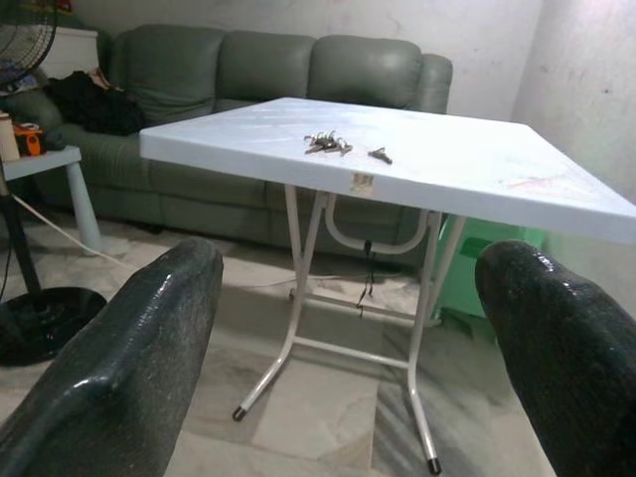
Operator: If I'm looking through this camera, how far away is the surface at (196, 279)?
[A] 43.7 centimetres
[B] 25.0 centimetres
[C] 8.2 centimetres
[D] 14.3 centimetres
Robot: C
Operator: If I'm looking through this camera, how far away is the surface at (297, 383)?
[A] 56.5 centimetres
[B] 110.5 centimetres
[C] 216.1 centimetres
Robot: B
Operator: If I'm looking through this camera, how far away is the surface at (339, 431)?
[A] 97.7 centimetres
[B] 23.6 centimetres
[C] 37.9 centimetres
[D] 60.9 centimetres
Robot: A
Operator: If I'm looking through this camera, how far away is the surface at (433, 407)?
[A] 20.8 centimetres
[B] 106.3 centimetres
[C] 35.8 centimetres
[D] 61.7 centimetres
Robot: B
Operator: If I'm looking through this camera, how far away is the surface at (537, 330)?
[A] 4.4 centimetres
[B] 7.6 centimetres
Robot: B
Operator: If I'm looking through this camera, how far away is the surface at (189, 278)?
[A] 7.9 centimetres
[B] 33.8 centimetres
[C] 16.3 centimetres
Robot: A
